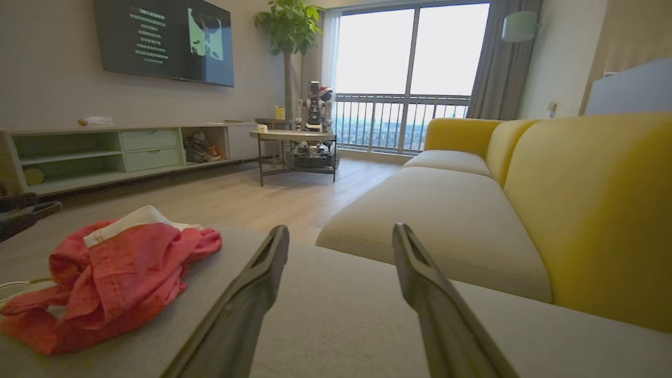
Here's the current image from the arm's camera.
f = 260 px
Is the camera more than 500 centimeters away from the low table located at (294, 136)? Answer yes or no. No
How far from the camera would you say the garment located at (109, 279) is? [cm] Around 26.6 centimeters
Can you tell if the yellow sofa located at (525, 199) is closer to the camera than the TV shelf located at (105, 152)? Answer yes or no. Yes
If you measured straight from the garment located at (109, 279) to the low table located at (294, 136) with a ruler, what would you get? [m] Around 2.058 meters
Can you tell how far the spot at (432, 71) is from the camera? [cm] Around 353.0 centimeters
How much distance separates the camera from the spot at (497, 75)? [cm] Around 303.8 centimeters
